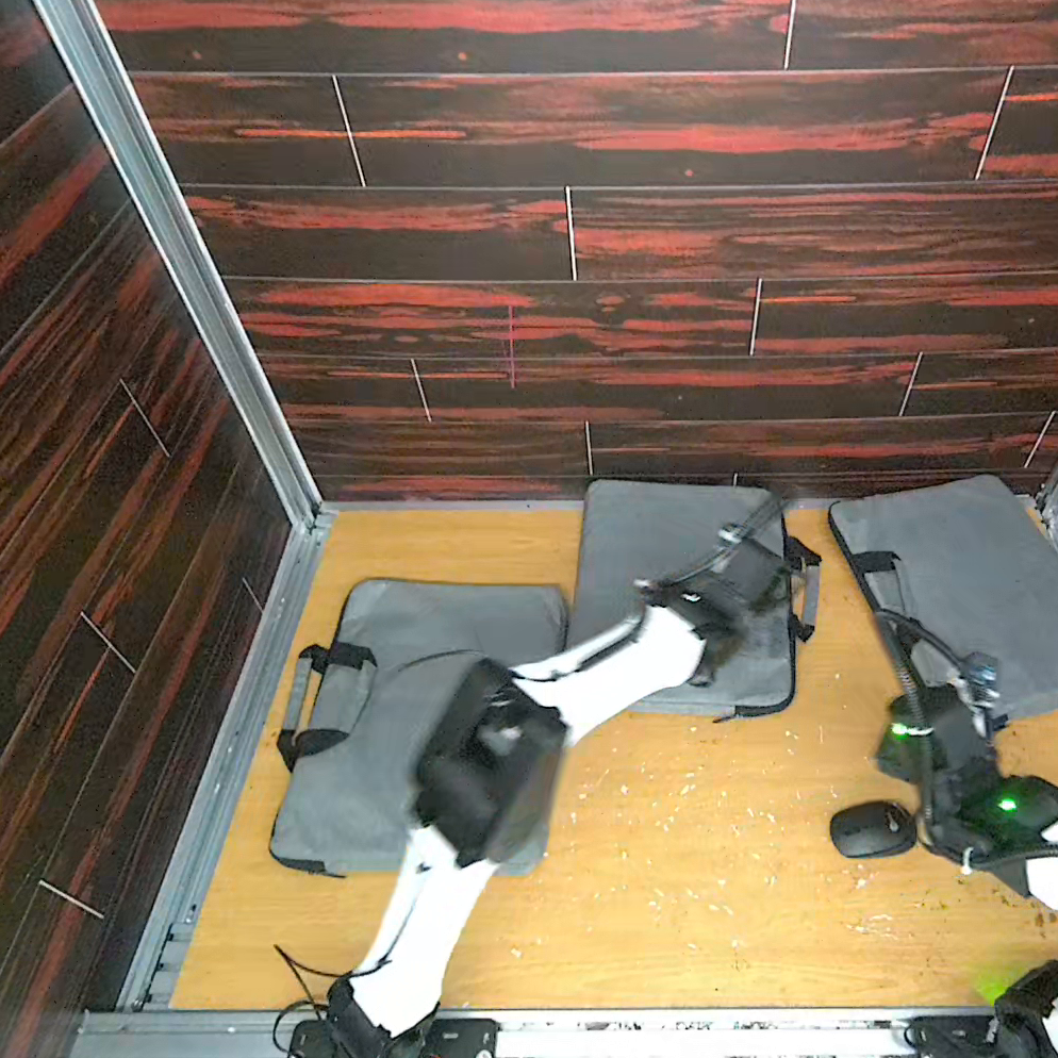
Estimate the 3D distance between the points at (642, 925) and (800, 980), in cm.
17.2
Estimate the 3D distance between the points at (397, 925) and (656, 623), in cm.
31.7
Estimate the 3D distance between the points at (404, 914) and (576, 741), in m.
0.211
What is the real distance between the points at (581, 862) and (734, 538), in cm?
40.6
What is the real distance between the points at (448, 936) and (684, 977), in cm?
29.5
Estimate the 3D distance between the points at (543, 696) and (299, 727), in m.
0.547
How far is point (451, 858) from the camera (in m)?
0.572
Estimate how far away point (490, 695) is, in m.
0.561
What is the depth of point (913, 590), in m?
1.074
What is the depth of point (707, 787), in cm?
93.2
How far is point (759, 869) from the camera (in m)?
0.872
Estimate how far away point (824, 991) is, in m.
0.796
